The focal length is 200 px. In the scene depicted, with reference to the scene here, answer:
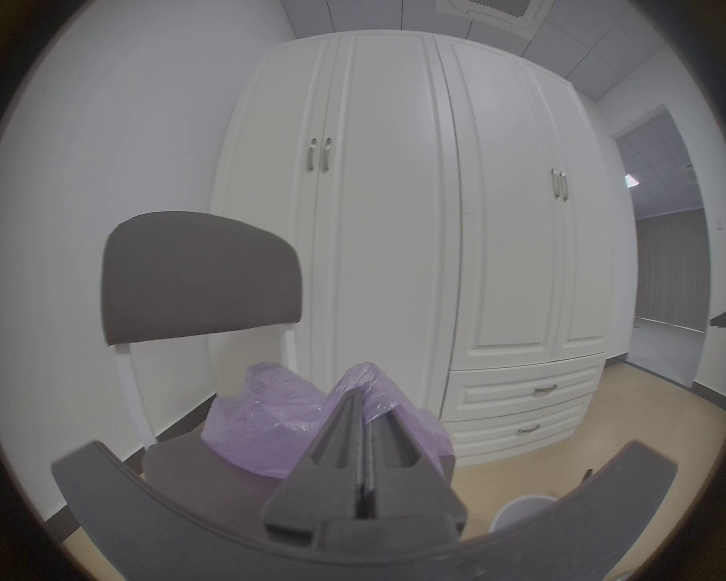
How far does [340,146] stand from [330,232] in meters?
0.263

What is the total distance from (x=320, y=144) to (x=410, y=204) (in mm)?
323

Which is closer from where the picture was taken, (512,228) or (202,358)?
(512,228)

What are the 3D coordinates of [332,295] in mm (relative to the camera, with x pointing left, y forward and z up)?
(80, 523, -13)

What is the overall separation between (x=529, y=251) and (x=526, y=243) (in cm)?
2.4

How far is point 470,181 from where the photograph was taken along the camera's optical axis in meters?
0.465

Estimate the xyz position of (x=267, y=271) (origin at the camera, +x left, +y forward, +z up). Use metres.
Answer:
(0.191, 0.373, 0.039)

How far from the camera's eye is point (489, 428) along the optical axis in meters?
0.518

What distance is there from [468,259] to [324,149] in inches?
20.08

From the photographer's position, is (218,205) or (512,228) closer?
(512,228)

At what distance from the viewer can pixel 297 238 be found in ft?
1.700

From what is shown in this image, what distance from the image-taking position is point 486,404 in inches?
20.05

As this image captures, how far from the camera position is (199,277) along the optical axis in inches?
10.17

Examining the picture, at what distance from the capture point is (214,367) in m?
0.574

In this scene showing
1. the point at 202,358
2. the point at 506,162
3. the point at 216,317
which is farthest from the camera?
the point at 202,358

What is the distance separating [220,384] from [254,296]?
512 mm

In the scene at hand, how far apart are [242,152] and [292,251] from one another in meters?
0.456

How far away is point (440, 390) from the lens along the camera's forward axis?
51.9 centimetres

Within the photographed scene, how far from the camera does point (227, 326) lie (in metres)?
0.303

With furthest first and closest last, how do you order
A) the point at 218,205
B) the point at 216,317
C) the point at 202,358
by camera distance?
the point at 202,358 > the point at 218,205 > the point at 216,317

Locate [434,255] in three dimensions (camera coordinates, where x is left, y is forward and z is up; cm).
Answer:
(-18.9, 49.2, 9.4)

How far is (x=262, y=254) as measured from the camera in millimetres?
364
